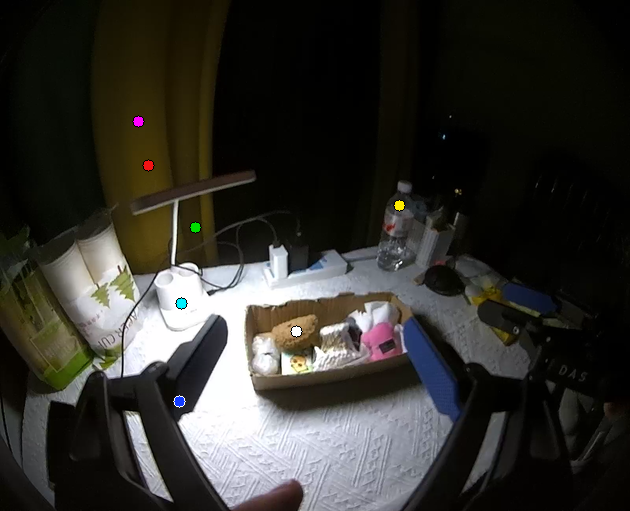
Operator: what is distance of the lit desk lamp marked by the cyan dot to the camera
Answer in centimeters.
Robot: 40.5 centimetres
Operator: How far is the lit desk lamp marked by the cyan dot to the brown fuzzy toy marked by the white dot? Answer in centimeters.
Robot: 24.1 centimetres
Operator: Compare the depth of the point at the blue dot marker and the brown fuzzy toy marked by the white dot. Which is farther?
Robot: the brown fuzzy toy marked by the white dot
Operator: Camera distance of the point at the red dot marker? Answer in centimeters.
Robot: 39.7 centimetres
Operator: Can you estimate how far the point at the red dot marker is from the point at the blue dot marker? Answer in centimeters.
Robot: 50.8 centimetres
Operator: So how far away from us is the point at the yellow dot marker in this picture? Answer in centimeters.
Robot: 51.5 centimetres
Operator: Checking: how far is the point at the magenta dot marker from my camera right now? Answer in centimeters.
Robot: 32.9 centimetres
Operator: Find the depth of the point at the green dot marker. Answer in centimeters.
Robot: 58.9 centimetres
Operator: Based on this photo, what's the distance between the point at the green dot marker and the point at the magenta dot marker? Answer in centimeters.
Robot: 32.5 centimetres
